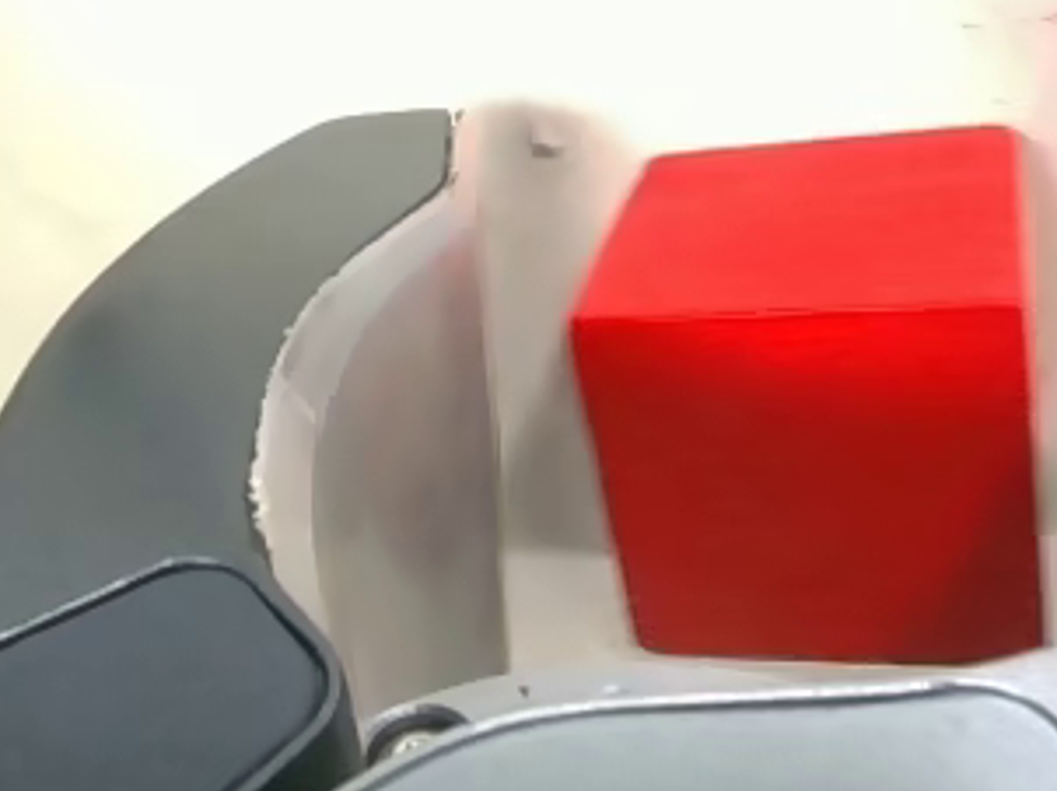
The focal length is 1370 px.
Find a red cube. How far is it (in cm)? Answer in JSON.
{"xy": [799, 327], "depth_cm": 11.7}
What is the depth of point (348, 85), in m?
0.167
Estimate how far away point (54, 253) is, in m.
0.196
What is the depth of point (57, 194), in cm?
19.1
